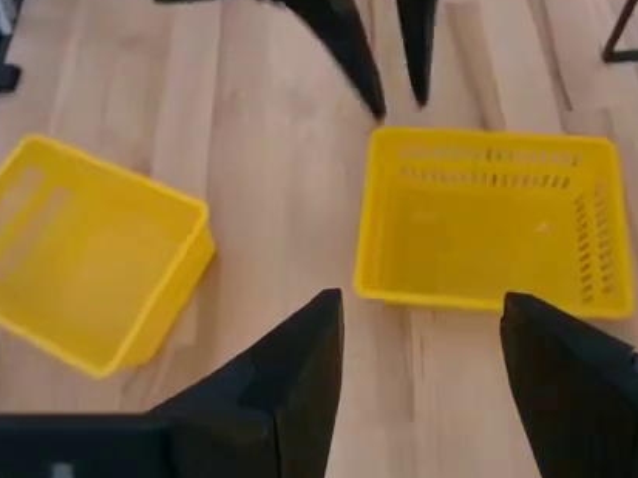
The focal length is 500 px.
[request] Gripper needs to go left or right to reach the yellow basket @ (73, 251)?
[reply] Left
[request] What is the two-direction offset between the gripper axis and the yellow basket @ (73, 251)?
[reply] Left 23.5 cm and down 9.2 cm
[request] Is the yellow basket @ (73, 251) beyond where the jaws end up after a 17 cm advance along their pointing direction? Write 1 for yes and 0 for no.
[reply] 1
